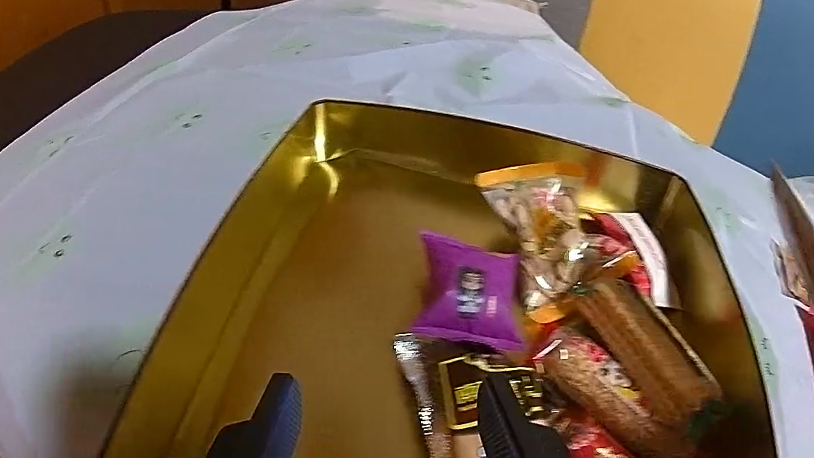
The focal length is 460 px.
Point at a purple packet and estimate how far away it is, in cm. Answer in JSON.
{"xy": [471, 283], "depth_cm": 22.7}
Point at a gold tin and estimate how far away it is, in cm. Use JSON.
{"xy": [308, 276], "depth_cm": 26.7}
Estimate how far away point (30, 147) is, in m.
0.336
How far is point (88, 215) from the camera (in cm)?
28.5
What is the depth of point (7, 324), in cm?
21.5
